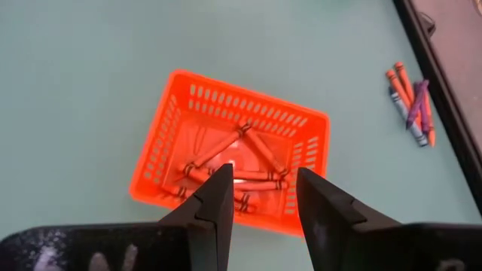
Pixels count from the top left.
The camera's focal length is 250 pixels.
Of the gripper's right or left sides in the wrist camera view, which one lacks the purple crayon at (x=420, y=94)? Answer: left
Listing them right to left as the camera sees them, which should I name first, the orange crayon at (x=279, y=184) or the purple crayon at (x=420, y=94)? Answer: the purple crayon
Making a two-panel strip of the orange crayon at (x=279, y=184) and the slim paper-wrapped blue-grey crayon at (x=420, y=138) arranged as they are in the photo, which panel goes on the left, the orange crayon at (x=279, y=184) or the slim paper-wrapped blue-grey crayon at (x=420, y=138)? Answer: the orange crayon
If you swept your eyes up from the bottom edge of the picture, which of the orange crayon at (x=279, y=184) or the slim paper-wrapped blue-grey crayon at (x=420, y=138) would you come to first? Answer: the orange crayon
